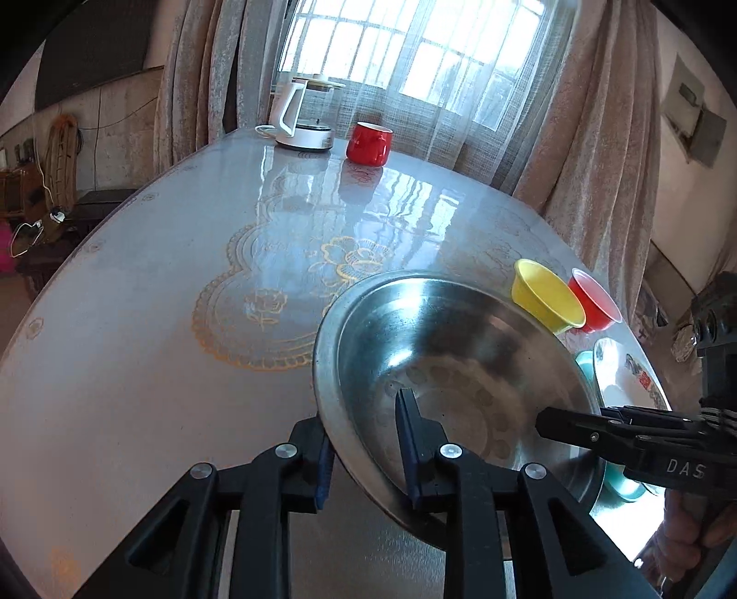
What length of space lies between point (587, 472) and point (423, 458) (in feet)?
0.405

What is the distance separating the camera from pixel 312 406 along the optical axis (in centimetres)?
16.8

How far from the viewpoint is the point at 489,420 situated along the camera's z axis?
0.571 ft

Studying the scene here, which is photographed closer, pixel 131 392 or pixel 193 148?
pixel 131 392

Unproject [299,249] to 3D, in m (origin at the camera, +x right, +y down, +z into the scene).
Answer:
(-0.068, -0.072, 0.271)

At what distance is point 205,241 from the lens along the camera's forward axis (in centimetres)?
24.4

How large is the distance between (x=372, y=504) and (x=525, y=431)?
11.4 centimetres

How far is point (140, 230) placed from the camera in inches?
9.06

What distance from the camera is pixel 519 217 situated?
64.1cm

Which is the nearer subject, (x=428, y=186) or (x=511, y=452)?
(x=511, y=452)

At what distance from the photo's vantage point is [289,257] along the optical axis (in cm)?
25.8

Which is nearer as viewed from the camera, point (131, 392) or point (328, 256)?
point (131, 392)

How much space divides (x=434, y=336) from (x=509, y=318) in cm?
5.7

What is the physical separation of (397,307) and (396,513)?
0.379ft

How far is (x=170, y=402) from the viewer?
0.454ft

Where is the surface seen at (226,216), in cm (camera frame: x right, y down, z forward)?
(-16.2, -12.2, 28.2)

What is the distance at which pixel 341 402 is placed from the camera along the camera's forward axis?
0.100m

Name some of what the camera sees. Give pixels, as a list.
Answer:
- round glass-topped counter (137, 322)
